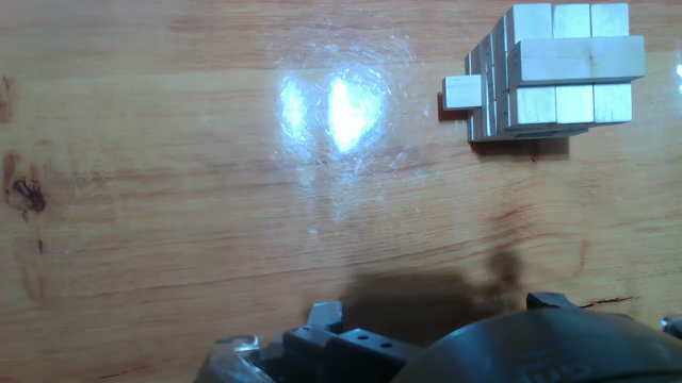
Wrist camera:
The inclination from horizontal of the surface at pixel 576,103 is 3 degrees.
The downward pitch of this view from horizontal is 89 degrees.
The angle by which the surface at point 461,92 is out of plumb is 82 degrees.
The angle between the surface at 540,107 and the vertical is 87 degrees.
